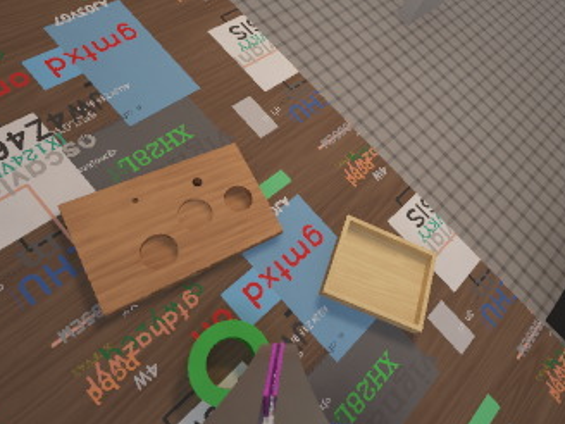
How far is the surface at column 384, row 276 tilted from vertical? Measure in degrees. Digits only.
90

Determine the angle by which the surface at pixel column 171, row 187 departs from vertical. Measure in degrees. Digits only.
90

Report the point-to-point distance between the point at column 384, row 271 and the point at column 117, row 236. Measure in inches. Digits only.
8

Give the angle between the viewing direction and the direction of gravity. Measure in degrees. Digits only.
24

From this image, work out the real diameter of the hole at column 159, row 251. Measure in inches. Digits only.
1

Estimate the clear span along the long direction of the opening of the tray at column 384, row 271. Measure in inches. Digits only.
3

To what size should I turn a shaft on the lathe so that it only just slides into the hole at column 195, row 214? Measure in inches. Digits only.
1

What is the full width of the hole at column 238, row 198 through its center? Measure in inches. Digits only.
1

